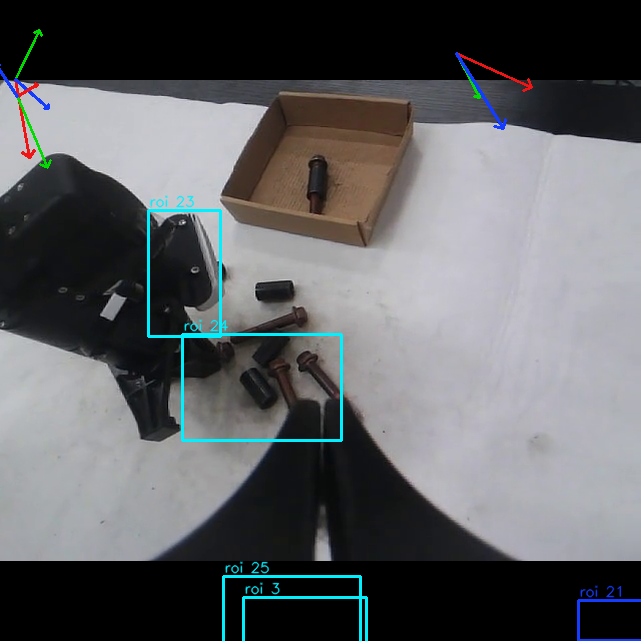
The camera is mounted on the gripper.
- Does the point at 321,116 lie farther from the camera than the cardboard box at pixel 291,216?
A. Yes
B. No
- A. Yes
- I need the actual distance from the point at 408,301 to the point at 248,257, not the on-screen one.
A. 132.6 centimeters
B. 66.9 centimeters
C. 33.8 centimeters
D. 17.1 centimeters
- D. 17.1 centimeters
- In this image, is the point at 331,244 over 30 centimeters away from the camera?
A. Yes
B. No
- A. Yes
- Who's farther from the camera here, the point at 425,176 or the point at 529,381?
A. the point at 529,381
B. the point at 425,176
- B. the point at 425,176
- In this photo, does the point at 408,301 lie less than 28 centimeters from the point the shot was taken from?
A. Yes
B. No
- B. No
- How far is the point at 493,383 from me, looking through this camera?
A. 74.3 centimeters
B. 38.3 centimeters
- B. 38.3 centimeters
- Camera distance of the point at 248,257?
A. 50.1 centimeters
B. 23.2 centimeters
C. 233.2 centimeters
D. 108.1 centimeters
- A. 50.1 centimeters
